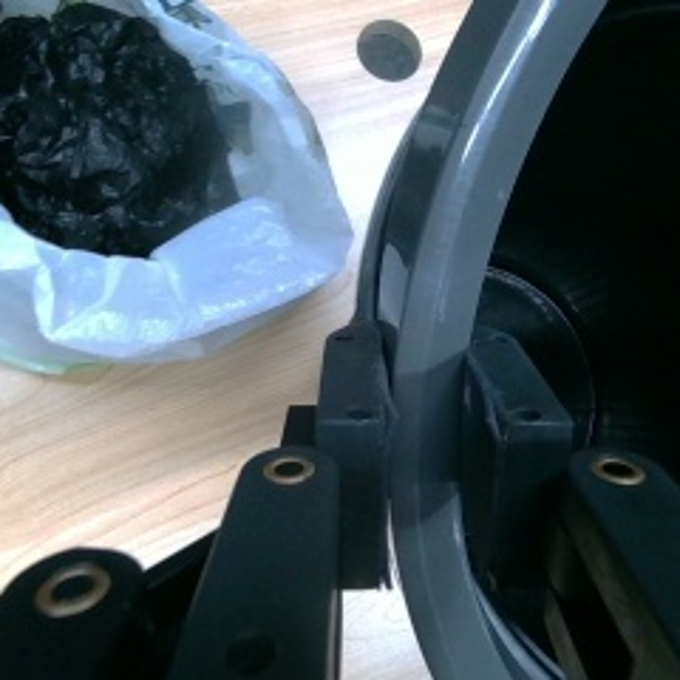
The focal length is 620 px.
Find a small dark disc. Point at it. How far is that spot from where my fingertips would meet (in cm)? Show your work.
Where the fingertips would meet: pixel (407, 382), depth ≈ 11.4 cm
Small dark disc: pixel (389, 49), depth ≈ 46.1 cm
Ahead = object depth - fingertip depth = 46.1 - 11.4 = 34.7 cm
Right of the fingertips ≈ 1.6 cm
Down from the fingertips ≈ -22.7 cm
Total distance = sqrt(ahead^2 + right^2 + down^2) = sqrt(34.7^2 + 1.6^2 + (-22.7)^2) = 41.5 cm
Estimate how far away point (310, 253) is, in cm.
28.8
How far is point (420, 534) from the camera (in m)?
0.095
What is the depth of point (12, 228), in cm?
24.7
